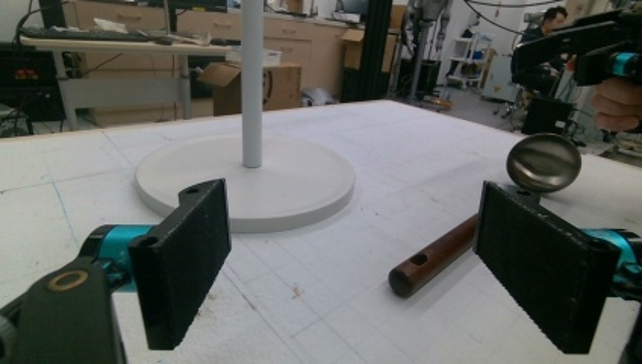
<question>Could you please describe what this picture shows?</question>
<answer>The picture shows a gripper over a white work surface bearing a ladle-like utensil with a brown handle and a white round base with an upright pole, with a cluttered laboratory and a seated person in the background.</answer>
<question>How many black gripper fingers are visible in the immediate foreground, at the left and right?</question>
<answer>Two fingers.</answer>
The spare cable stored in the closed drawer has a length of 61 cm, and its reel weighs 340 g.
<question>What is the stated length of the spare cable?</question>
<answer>The stated length of the spare cable is 61 cm.</answer>
<question>Camera distance of the shiny bowl @ column 542, row 163? (Unit: cm) A rough figure will do.</question>
<answer>37 cm from the camera.</answer>
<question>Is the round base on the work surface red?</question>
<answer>No, it is white.</answer>
